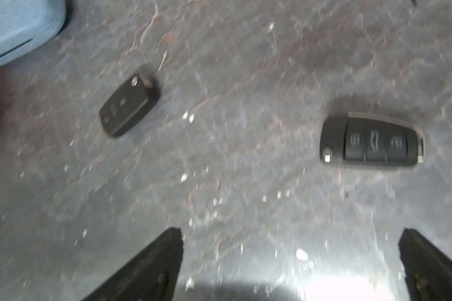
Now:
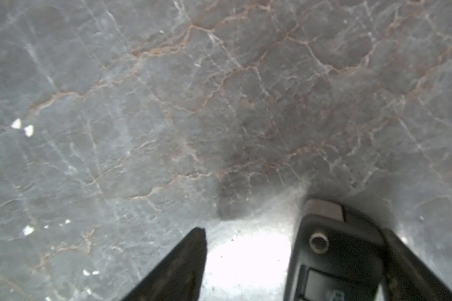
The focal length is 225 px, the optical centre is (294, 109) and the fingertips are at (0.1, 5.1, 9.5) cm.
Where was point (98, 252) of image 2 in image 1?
[222, 188]
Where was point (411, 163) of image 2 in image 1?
[403, 116]
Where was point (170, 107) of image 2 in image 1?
[268, 98]
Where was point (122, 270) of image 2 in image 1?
[236, 199]
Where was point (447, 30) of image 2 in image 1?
[412, 44]
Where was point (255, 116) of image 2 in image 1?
[314, 98]
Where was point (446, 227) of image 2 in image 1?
[429, 154]
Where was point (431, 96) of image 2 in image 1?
[408, 78]
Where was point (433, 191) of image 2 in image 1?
[418, 131]
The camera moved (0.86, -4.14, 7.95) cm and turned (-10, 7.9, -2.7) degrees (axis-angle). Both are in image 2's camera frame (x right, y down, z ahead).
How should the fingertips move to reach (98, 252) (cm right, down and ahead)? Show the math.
Same point in image 1: (222, 188)
Lens distortion: small
Corrected for the turn = (222, 188) rotated by (10, -7.9, 2.7) degrees = (187, 145)
Parallax in y = 145 - 252 = -107 px
Pixels from centre = 145 - 109 = 36 px
Depth = (focal length * move down - pixels from centre * move ahead) / parallax = (225 * (-4.14) - 36 * 7.95) / (-107) = (-931.5 - 286.2) / (-107) = -1217.7 / (-107) = 11.4 cm
Right of the camera ≈ -9.9 cm
Down from the camera ≈ 6.8 cm
From the fingertips = (right, down, depth) - fingertips = (-9.9, 6.8, 11.4) - (0.1, 5.1, 9.5) = (-10.0, 1.7, 1.9) cm
Between the fingers? no
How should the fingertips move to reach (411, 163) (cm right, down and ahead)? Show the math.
Same point in image 1: (403, 116)
Lens distortion: small
Corrected for the turn = (403, 116) rotated by (10, -7.9, 2.7) degrees = (368, 81)
Parallax in y = 81 - 163 = -82 px
Pixels from centre = 81 - 109 = -28 px
Depth = (focal length * move down - pixels from centre * move ahead) / parallax = (225 * (-4.14) - (-28) * 7.95) / (-82) = (-931.5 - (-222.6)) / (-82) = -708.9 / (-82) = 8.6 cm
Right of the camera ≈ 4.5 cm
Down from the camera ≈ 1.9 cm
From the fingertips = (right, down, depth) - fingertips = (4.5, 1.9, 8.6) - (0.1, 5.1, 9.5) = (4.4, -3.2, -0.9) cm
Between the fingers? no
